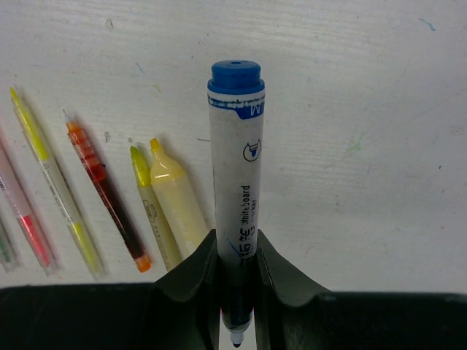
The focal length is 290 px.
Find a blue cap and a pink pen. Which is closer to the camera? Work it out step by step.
Blue cap: pixel (236, 76), depth: about 7.0 cm
Pink pen: pixel (10, 186), depth: about 19.1 cm
Compare the depths: 7.0 < 19.1
Closer to the camera: blue cap
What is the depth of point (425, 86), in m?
0.159
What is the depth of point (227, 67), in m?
0.071
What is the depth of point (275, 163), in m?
0.181
